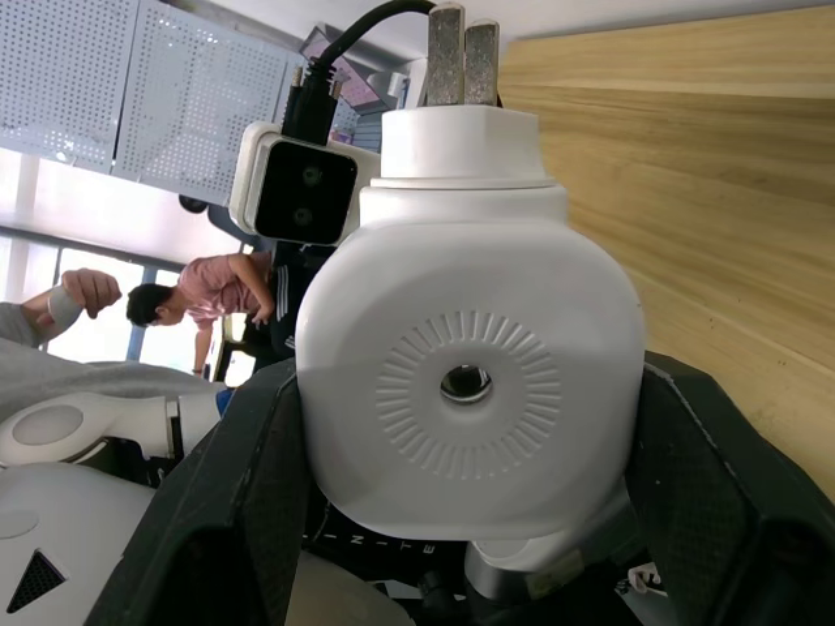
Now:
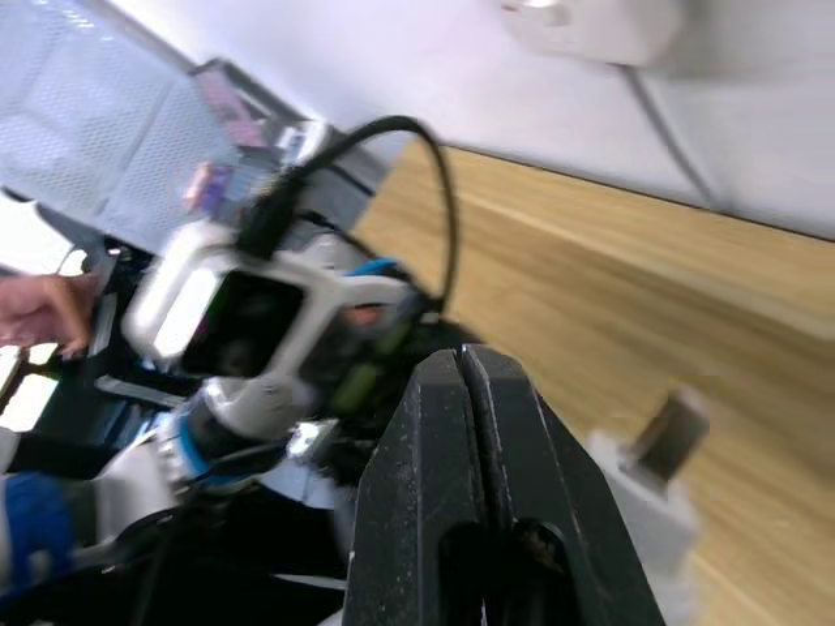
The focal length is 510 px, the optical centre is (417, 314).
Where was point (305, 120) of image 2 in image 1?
[408, 61]
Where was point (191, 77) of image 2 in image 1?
[300, 54]
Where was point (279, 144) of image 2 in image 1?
[389, 92]
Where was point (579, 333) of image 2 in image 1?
[705, 187]
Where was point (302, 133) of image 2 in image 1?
[407, 76]
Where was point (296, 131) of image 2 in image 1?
[402, 74]
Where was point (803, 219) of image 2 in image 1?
out of view
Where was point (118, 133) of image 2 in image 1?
hidden
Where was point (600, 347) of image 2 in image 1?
[730, 196]
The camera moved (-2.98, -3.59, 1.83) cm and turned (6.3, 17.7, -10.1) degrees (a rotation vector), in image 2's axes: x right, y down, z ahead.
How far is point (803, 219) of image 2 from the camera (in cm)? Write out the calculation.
In image 1: out of view, so can't triangulate
Estimated depth ≈ 32.4 cm
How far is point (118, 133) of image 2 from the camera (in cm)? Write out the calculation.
In image 1: hidden, so can't triangulate
Estimated depth ≈ 119.3 cm
